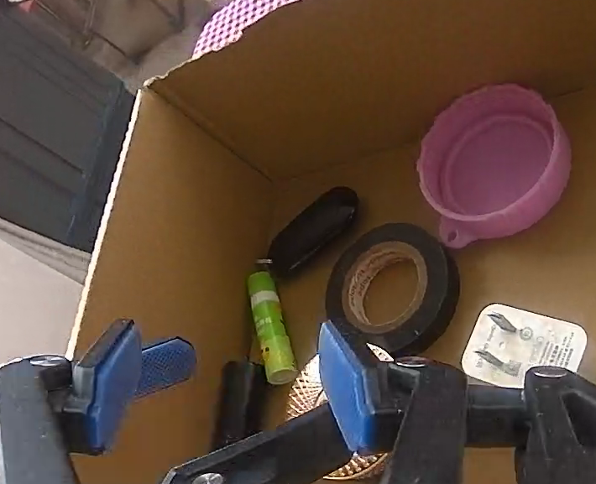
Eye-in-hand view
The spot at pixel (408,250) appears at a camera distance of 28.0 cm.
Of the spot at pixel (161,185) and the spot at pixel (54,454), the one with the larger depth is the spot at pixel (161,185).
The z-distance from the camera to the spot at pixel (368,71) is 27.9 cm.
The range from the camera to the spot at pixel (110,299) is 26.4 cm.
